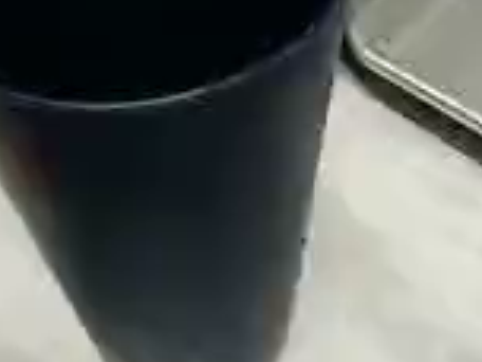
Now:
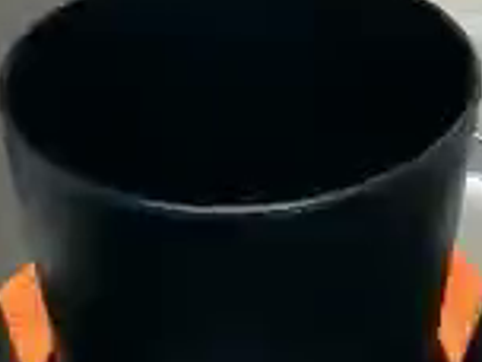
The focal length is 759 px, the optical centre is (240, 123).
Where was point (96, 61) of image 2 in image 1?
moved
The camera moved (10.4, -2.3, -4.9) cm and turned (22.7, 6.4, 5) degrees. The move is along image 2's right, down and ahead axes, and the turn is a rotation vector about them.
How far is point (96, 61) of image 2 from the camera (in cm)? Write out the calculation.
In image 1: it moved, so can't triangulate
Depth ≈ 13.4 cm
